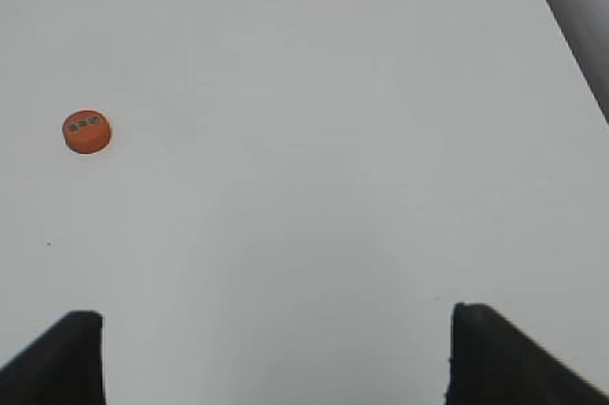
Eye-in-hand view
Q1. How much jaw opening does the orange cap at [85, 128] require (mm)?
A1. Just about 29 millimeters.

